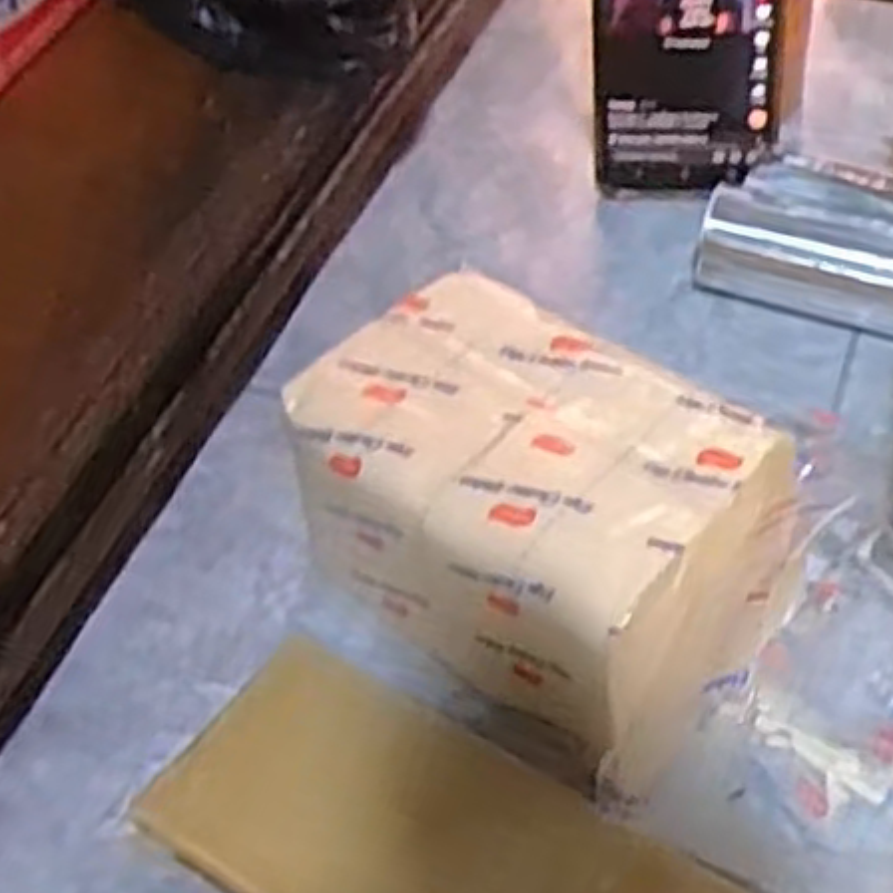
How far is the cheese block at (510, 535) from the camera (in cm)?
39.4
